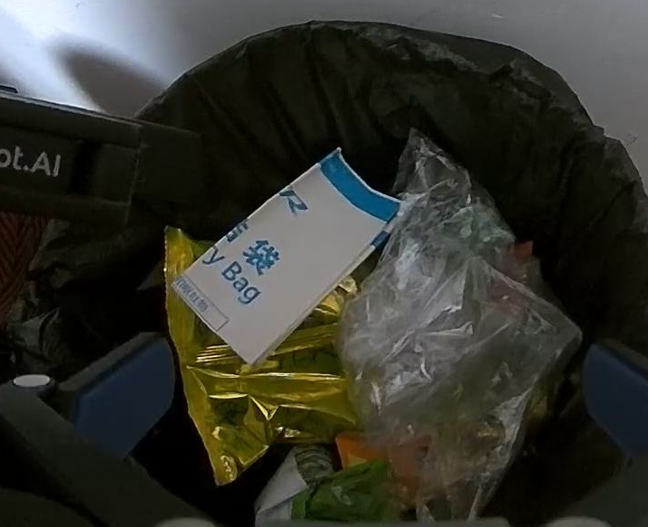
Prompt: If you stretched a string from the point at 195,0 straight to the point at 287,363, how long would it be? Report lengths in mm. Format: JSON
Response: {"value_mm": 193}

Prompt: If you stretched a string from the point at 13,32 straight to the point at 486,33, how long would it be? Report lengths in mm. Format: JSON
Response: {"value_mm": 394}

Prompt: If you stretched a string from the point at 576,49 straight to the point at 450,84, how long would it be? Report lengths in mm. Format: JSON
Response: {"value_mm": 57}

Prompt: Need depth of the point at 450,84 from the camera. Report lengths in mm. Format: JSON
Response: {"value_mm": 239}

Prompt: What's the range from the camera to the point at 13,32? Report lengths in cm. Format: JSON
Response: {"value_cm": 47.7}

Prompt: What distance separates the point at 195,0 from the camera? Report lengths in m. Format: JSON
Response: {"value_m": 0.329}

